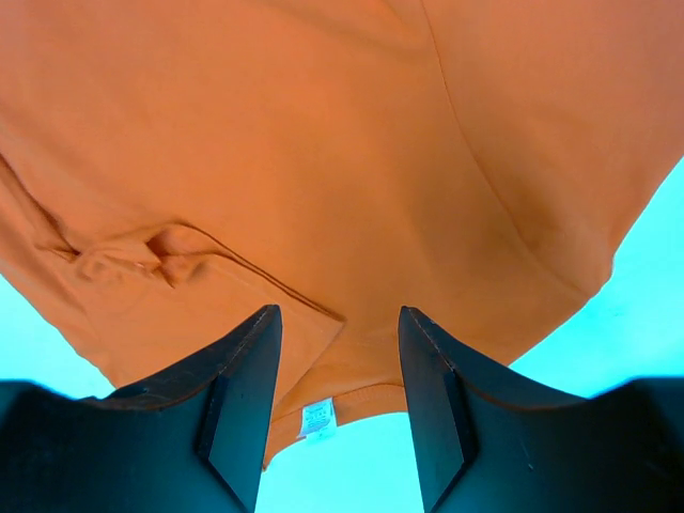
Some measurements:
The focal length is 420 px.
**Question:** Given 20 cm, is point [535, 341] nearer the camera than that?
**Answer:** no

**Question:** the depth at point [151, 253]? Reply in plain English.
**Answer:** Point [151, 253] appears at a camera distance of 25.7 cm.

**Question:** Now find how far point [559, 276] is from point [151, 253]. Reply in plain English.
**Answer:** The distance of point [151, 253] from point [559, 276] is about 24.4 cm.

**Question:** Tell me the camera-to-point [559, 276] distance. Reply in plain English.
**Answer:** Seen from the camera, point [559, 276] lies at a depth of 24.4 cm.

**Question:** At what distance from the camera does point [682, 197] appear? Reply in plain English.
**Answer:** The camera is separated from point [682, 197] by 22.1 cm.

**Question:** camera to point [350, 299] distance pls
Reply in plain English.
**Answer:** Along the camera's viewing axis, point [350, 299] is 27.2 cm out.

